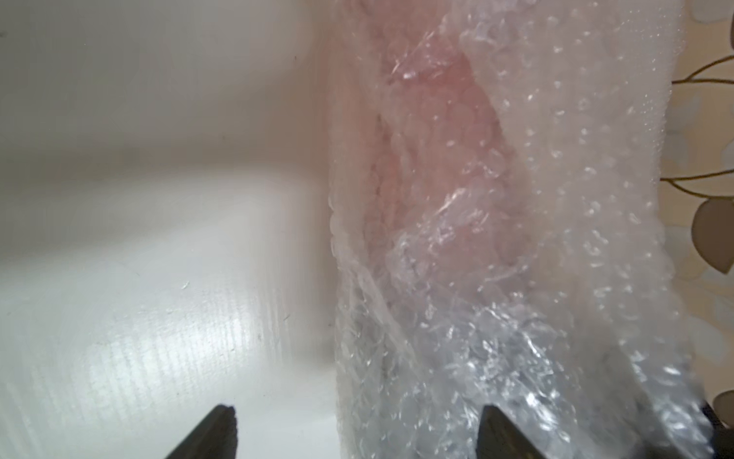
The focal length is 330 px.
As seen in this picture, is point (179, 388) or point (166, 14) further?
point (179, 388)

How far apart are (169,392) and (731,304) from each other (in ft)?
2.480

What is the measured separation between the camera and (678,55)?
501 mm

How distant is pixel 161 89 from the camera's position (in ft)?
0.446

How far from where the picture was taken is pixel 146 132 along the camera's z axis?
5.32 inches

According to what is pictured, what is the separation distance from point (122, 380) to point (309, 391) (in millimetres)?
102

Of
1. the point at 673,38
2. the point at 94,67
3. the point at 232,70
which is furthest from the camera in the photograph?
the point at 673,38

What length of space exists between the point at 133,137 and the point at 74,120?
19 mm

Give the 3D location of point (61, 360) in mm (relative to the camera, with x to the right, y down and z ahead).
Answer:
(-126, 51, 131)

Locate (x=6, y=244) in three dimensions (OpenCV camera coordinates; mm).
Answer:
(-133, 5, 116)

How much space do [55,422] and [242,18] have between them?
183 millimetres

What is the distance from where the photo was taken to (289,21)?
16.1 cm

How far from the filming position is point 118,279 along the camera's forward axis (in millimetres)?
138

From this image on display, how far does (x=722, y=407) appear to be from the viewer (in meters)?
0.555

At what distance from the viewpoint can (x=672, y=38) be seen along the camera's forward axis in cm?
47.2

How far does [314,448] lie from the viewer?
0.710ft

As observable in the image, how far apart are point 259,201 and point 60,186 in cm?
7.7

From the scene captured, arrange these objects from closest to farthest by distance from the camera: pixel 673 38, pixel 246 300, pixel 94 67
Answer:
pixel 94 67 < pixel 246 300 < pixel 673 38

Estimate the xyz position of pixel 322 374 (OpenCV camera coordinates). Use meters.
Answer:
(-0.029, 0.087, 0.209)

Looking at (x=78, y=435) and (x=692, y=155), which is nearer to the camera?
(x=78, y=435)

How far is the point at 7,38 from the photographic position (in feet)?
0.356

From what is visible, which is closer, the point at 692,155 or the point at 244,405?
the point at 244,405
